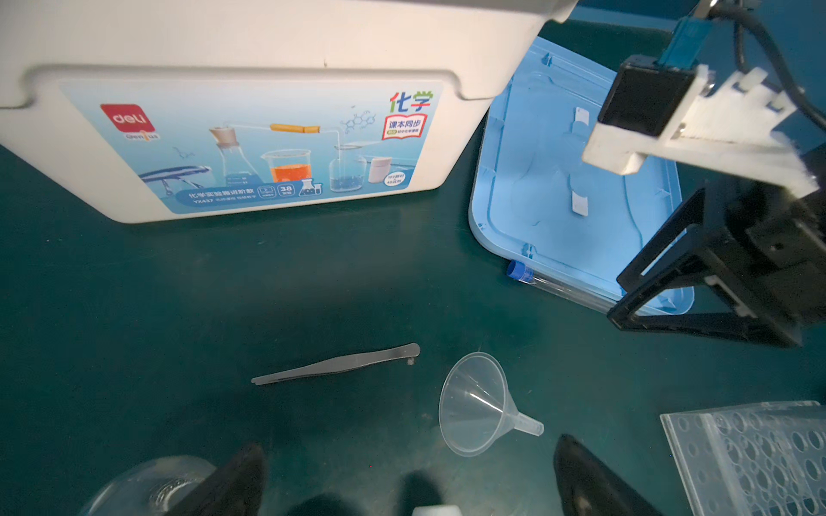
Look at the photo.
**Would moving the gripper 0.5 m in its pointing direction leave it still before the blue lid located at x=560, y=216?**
no

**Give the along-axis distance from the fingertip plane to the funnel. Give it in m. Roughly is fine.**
Estimated 0.09 m.

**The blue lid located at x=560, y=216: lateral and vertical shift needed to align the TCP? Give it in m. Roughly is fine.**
0.17 m to the right and 0.01 m up in the gripper's frame.

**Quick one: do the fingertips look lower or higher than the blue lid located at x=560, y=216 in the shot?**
The fingertips are lower in the shot.

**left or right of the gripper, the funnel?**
The answer is right.

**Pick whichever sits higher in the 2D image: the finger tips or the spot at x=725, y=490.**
In the 2D image, the finger tips appear higher than the spot at x=725, y=490.

